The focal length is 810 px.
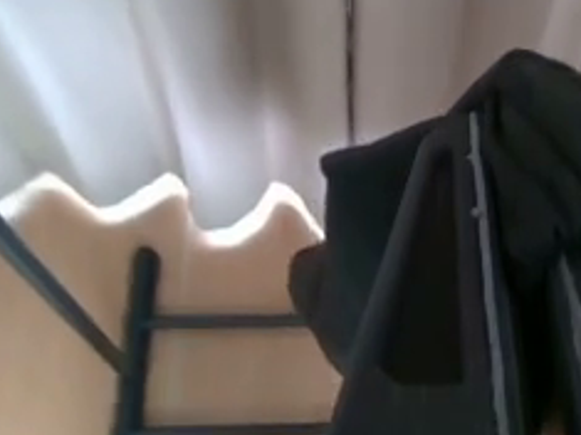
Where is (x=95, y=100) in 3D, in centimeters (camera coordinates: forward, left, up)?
(110.9, 24.7, 15.5)

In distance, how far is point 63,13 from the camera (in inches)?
37.36

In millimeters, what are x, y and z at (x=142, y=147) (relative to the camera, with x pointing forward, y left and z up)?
(1237, 210, 106)

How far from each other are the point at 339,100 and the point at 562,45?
0.978ft

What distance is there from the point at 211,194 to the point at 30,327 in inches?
14.45

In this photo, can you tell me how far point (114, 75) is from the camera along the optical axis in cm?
106.0

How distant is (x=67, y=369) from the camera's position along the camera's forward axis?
135.0cm

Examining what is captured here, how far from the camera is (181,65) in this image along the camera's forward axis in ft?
3.331

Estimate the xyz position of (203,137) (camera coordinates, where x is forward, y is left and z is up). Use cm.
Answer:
(116.1, 11.5, 11.4)

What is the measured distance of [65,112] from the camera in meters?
1.134

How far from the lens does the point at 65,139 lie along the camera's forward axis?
1186 millimetres

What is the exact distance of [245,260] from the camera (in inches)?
55.20

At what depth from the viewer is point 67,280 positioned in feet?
4.614

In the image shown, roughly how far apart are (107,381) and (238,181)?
14.56 inches

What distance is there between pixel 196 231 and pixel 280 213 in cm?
14.3

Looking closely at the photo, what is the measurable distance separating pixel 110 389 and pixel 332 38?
68.5 cm

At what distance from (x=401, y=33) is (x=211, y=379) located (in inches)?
25.48

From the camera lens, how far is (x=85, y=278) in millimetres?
1408
